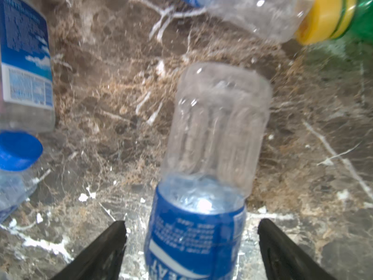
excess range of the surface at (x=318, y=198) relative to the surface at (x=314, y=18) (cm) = 3.5
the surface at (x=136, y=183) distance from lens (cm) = 15.6
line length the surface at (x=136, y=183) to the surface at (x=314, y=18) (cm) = 17.6
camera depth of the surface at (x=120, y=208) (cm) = 16.0
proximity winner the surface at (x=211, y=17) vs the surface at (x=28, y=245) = surface at (x=211, y=17)
